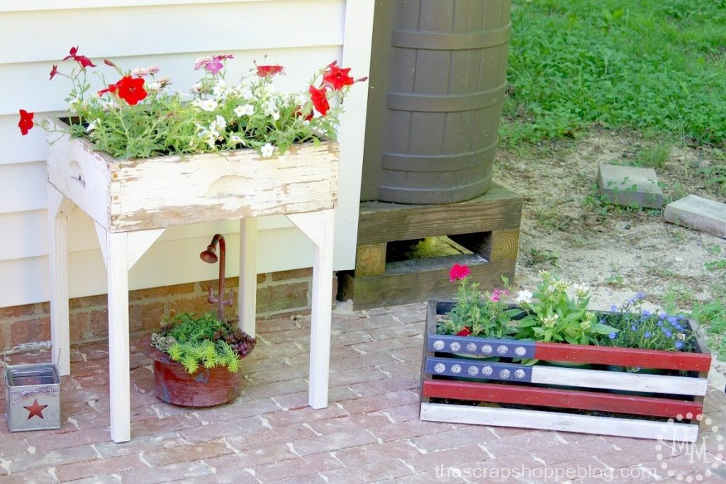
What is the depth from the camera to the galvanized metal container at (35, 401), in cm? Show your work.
Edges: (32, 363), (32, 431)
Actual size across the view ≈ 21.7 cm
Apparent size = 431 - 363 = 68 px
Focal length ≈ 980 px
Distance from the camera = focal length × actual size / apparent size = 980 × 21.7 / 68 = 312.7 cm
